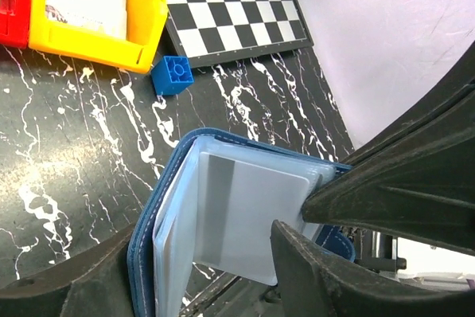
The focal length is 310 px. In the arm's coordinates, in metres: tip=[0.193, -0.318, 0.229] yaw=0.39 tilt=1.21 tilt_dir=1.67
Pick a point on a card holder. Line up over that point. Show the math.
Card holder: pixel (229, 211)
Going straight down, the gripper lands at: (194, 230)
Offset right in the image ≈ 0.013 m
Offset up in the image ≈ 0.009 m
Image right, in the arm's axes = (cos(yaw), sin(yaw)) = (cos(0.39), sin(0.39)) = (0.925, 0.380)
Image up, in the arm's axes = (-sin(yaw), cos(yaw)) = (-0.380, 0.925)
Move = offset right * image right + offset up * image up = 0.013 * (0.925, 0.380) + 0.009 * (-0.380, 0.925) = (0.009, 0.013) m
Target = tip + move = (0.193, -0.318) + (0.009, 0.013) = (0.202, -0.305) m
Distance to move = sqrt(0.009^2 + 0.013^2) = 0.016 m
Lined up before the move (within 0.02 m)? 0.016 < 0.02, so yes
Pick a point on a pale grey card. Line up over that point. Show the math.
Pale grey card: pixel (252, 207)
Going straight down, the gripper lands at: (194, 230)
Offset right in the image ≈ 0.018 m
Offset up in the image ≈ 0.010 m
Image right, in the arm's axes = (cos(yaw), sin(yaw)) = (cos(0.39), sin(0.39)) = (0.925, 0.380)
Image up, in the arm's axes = (-sin(yaw), cos(yaw)) = (-0.380, 0.925)
Move = offset right * image right + offset up * image up = 0.018 * (0.925, 0.380) + 0.010 * (-0.380, 0.925) = (0.013, 0.016) m
Target = tip + move = (0.193, -0.318) + (0.013, 0.016) = (0.206, -0.302) m
Distance to move = sqrt(0.013^2 + 0.016^2) = 0.021 m
Lined up before the move (within 0.02 m)? 0.021 >= 0.02, so no
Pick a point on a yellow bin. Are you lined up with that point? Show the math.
Yellow bin: pixel (93, 48)
Going straight down, the gripper lands at: (194, 230)
Offset right in the image ≈ -0.023 m
Offset up in the image ≈ 0.191 m
Image right, in the arm's axes = (cos(yaw), sin(yaw)) = (cos(0.39), sin(0.39)) = (0.925, 0.380)
Image up, in the arm's axes = (-sin(yaw), cos(yaw)) = (-0.380, 0.925)
Move = offset right * image right + offset up * image up = -0.023 * (0.925, 0.380) + 0.191 * (-0.380, 0.925) = (-0.094, 0.168) m
Target = tip + move = (0.193, -0.318) + (-0.094, 0.168) = (0.099, -0.150) m
Distance to move = sqrt((-0.094)^2 + 0.168^2) = 0.193 m
Lined up (within 0.02 m)? 0.193 >= 0.02, so no
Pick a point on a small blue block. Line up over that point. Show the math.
Small blue block: pixel (173, 74)
Going straight down, the gripper lands at: (194, 230)
Offset right in the image ≈ 0.067 m, after correcting for the viewing angle (in raw pixels, the point is left of the landing spot)
Offset up in the image ≈ 0.198 m
Image right, in the arm's axes = (cos(yaw), sin(yaw)) = (cos(0.39), sin(0.39)) = (0.925, 0.380)
Image up, in the arm's axes = (-sin(yaw), cos(yaw)) = (-0.380, 0.925)
Move = offset right * image right + offset up * image up = 0.067 * (0.925, 0.380) + 0.198 * (-0.380, 0.925) = (-0.013, 0.209) m
Target = tip + move = (0.193, -0.318) + (-0.013, 0.209) = (0.180, -0.109) m
Distance to move = sqrt((-0.013)^2 + 0.209^2) = 0.209 m
Lined up before the move (within 0.02 m)? 0.209 >= 0.02, so no
